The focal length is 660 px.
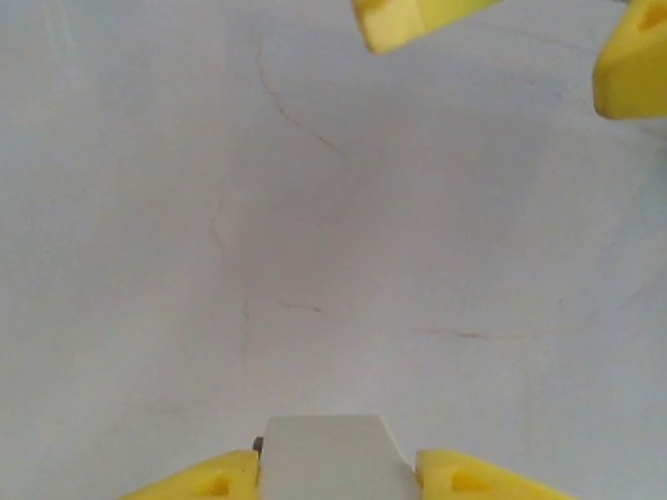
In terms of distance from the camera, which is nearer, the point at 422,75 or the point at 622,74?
the point at 622,74

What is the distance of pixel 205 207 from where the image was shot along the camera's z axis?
1.206 feet

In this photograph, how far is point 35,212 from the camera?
355 millimetres

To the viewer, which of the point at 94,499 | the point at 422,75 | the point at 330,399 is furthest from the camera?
the point at 422,75

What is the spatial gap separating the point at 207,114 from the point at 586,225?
0.808 ft

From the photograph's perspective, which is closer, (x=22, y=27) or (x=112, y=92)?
(x=112, y=92)

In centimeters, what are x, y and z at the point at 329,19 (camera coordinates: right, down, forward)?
(-0.3, -18.9, 53.5)

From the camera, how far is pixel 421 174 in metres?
0.402

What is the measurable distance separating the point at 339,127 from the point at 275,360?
186 mm

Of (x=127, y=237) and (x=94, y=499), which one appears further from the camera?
(x=127, y=237)

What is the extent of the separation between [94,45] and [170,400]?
0.311 m

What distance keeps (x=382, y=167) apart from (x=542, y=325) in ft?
0.455

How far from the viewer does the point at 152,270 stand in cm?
33.2

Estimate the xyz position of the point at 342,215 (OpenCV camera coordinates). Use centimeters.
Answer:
(0.5, -1.9, 37.0)

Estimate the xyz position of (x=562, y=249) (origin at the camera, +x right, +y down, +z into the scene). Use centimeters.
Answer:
(12.7, -0.1, 36.4)

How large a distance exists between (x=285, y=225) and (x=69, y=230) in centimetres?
11.5

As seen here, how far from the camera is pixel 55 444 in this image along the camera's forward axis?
0.264 metres

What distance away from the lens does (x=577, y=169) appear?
0.417 meters

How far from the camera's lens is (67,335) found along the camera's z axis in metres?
0.301

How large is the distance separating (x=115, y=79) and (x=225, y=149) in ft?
0.361

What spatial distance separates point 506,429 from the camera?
28.3 centimetres

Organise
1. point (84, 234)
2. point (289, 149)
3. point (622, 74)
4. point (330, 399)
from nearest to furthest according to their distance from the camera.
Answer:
1. point (622, 74)
2. point (330, 399)
3. point (84, 234)
4. point (289, 149)

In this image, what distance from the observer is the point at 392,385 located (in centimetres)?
29.5
